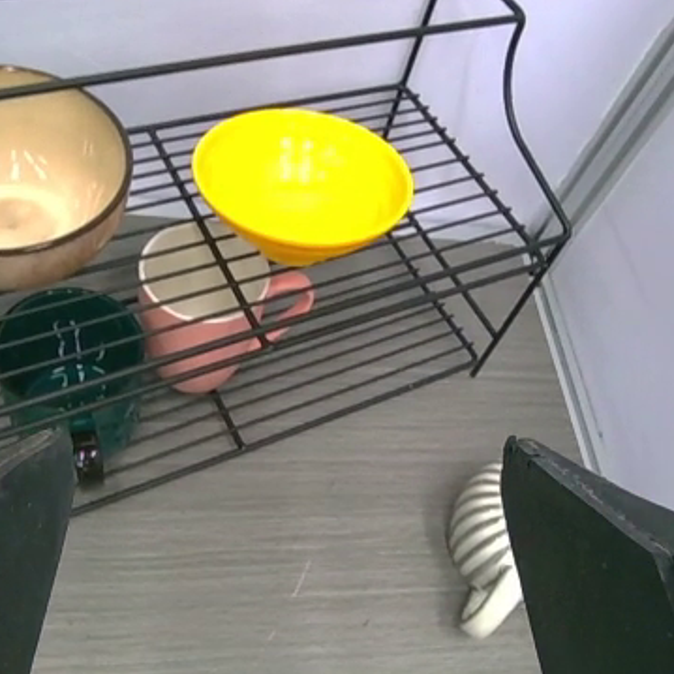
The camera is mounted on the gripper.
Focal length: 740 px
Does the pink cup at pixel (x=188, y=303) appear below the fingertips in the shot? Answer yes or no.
no
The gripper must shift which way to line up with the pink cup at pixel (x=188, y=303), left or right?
left
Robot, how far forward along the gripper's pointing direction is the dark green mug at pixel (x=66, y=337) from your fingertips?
about 230 mm
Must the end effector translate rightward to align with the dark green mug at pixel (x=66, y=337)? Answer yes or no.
no
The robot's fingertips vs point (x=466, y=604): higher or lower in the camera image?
higher
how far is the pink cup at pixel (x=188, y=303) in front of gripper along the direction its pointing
about 241 mm
